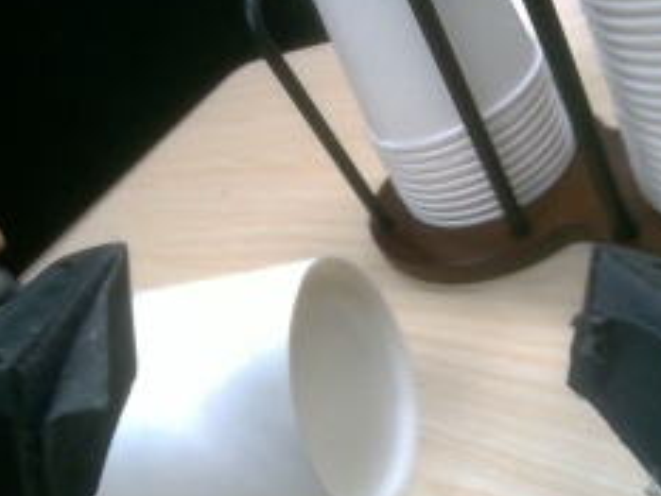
> quick q: the spot at (225,437) under 25 cm from the cam? Return JSON.
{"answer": true}
> hey which is further back, the spot at (273,409) or the spot at (651,361)
Return JSON.
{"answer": "spot at (273,409)"}
> Ranking the spot at (304,202) and the spot at (554,185) by distance from the camera, which comes out farther? Return JSON.
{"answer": "spot at (304,202)"}
> Work out how far the spot at (441,463) is from the camera's viewpoint. [cm] Return JSON.
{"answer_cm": 19.5}
> Tell me how far into the scene the spot at (546,352) sits, measured from the camera. [cm] Return JSON.
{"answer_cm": 20.4}
